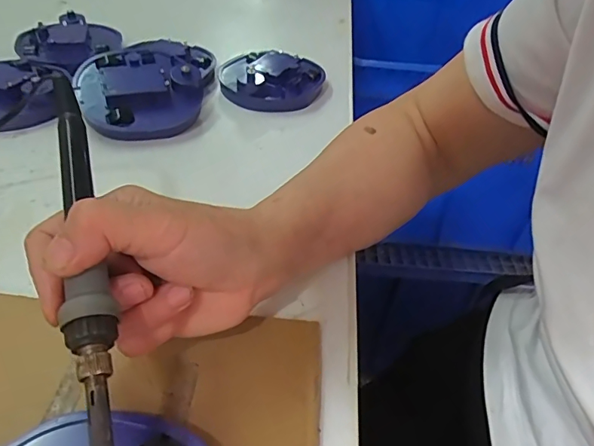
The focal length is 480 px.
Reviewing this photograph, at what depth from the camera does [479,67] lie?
0.312 m

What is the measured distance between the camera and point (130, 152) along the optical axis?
1.330 feet

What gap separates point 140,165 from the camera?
40.0 centimetres

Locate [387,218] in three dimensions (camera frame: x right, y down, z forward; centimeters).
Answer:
(6.4, -0.3, 33.3)

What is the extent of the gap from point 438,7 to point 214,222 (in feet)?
3.186

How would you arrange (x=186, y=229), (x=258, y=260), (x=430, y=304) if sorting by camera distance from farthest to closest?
(x=430, y=304) > (x=258, y=260) > (x=186, y=229)

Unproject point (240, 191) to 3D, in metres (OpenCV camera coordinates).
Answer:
(-0.053, -0.029, 0.442)

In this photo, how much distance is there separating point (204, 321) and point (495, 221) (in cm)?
74.8

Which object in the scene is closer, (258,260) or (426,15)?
(258,260)

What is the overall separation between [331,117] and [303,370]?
0.296 m

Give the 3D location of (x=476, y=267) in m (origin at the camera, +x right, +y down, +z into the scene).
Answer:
(0.330, 0.082, 0.874)

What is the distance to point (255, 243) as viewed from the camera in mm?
237

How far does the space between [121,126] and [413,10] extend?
31.86 inches

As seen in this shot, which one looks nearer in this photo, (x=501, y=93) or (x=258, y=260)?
(x=258, y=260)

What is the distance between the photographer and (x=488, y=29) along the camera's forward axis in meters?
0.313

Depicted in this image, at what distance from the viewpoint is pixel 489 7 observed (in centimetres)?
102.7

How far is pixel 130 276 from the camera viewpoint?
0.214 metres

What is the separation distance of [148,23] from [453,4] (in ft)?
2.234

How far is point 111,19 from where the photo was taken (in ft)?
3.295

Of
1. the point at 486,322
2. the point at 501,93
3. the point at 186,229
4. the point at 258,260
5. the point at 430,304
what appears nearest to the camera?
the point at 186,229

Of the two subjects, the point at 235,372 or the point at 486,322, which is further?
the point at 486,322

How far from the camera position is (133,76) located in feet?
1.396

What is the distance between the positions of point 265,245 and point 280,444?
9.7 centimetres
